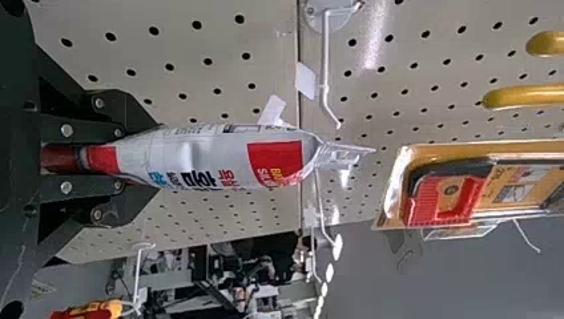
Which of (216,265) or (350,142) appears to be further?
(216,265)

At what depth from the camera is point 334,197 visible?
16.70 inches

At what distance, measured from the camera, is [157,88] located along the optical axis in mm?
231

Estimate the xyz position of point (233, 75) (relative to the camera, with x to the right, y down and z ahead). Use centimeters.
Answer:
(-3.9, -6.7, 23.2)

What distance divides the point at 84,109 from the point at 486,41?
28.7cm

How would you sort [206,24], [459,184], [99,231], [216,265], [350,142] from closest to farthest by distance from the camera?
[206,24] → [459,184] → [350,142] → [99,231] → [216,265]

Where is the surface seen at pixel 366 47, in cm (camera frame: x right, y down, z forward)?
(6.7, -8.8, 22.7)

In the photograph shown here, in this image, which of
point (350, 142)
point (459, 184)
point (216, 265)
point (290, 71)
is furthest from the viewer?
point (216, 265)

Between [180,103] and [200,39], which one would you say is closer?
[200,39]

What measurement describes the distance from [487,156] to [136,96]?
0.30 metres

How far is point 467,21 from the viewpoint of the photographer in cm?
22.0

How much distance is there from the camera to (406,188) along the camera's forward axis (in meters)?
0.27

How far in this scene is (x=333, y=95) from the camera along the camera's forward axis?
264 mm

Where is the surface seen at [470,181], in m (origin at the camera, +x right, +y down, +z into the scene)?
(0.170, 0.021, 0.258)

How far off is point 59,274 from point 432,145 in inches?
91.12

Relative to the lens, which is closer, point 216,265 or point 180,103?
point 180,103

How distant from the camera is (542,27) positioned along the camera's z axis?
23.3cm

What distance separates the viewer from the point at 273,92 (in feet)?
0.82

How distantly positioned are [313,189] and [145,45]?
0.886ft

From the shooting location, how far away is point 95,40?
0.636ft

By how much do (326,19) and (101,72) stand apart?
0.17 meters

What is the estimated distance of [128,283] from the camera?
2281 mm

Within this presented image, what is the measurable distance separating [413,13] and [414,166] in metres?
0.12
